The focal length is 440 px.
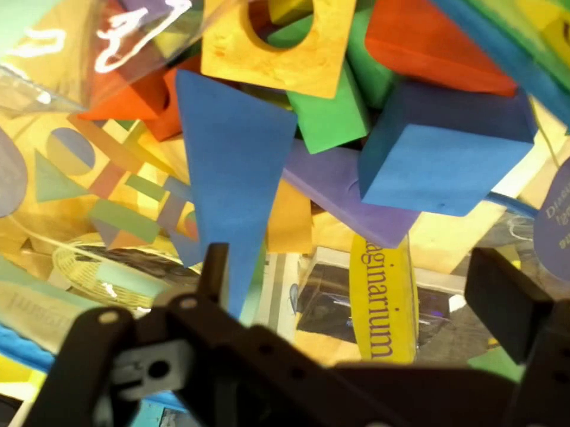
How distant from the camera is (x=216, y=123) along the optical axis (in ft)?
0.801

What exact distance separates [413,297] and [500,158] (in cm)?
12.7

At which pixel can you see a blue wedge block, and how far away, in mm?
(237, 137), 246 mm

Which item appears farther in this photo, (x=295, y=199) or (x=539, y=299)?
(x=295, y=199)

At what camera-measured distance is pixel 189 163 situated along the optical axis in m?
0.244

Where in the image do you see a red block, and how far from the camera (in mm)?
[429, 47], 226 mm

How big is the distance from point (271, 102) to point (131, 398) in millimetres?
191

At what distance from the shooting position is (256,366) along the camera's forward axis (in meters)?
0.084

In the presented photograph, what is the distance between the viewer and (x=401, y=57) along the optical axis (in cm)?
23.3

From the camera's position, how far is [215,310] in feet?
0.364

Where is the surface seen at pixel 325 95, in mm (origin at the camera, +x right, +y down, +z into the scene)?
(22, -63, 233)

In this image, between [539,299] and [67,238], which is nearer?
[539,299]

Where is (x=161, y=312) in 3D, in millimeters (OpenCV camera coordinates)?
(-33, 26, 115)

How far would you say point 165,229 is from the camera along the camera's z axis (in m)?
0.321

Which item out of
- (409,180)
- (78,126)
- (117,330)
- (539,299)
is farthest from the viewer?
(78,126)

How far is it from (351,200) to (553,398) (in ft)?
0.786

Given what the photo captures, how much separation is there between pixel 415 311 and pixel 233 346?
26.1 centimetres

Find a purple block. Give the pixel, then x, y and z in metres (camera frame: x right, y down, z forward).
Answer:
[347,195], at (0.045, -0.013, 0.313)

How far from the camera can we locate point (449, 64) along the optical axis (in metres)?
0.232

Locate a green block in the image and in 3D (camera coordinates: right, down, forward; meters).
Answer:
[328,118], at (0.025, -0.055, 0.254)

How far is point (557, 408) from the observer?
75mm
